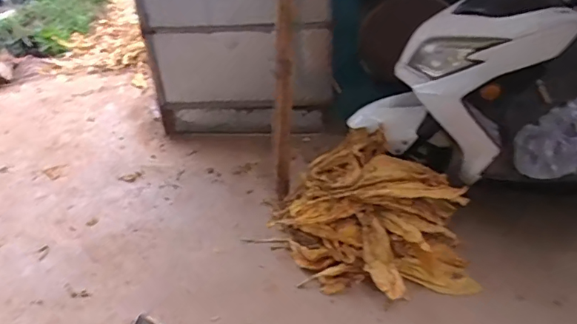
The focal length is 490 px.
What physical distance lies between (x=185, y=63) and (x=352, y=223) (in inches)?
52.36

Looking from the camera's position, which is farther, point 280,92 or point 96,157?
point 96,157

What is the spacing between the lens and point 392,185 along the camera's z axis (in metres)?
1.75

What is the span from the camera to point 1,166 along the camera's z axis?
8.319ft

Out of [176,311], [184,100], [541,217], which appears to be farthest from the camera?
[184,100]

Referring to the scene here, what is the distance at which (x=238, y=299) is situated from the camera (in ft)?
5.55

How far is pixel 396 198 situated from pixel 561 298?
637 mm

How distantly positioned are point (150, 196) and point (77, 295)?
0.63 meters

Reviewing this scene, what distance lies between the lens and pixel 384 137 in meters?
2.04

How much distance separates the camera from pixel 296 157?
2564 mm

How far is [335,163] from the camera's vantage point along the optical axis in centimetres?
203.4

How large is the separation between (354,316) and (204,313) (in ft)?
1.63

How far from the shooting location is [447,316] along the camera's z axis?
5.353 feet

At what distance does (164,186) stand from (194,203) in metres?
0.28

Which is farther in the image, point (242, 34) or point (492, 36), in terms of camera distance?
point (242, 34)

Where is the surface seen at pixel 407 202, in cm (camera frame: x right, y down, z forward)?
(42.3, 14.3, 175.3)

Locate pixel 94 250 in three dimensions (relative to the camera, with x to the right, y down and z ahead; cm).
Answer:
(-78.7, 35.9, 197.0)

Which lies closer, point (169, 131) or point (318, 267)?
point (318, 267)

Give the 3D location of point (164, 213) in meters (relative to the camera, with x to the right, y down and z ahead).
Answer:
(-0.547, 0.227, 2.152)

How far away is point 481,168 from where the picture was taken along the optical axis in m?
1.82

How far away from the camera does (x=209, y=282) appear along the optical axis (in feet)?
5.71

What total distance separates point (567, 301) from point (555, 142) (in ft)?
1.93

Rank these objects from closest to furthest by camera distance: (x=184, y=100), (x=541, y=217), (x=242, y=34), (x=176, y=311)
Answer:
(x=176, y=311) → (x=541, y=217) → (x=242, y=34) → (x=184, y=100)
